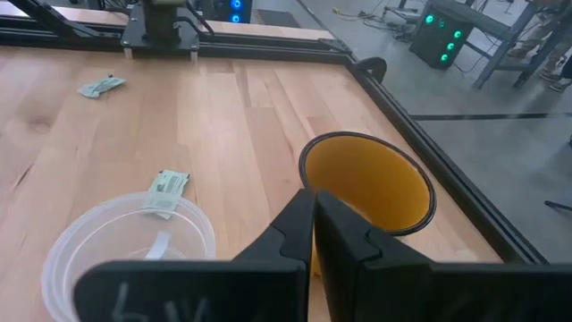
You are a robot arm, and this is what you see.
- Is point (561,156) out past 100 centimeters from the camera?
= Yes
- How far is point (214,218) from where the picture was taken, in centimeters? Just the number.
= 29.0
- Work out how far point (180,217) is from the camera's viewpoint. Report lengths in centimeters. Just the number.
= 24.0
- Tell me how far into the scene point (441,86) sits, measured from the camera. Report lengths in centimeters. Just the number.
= 295.3
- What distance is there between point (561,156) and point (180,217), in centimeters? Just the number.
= 310.4
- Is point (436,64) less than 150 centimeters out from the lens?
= No
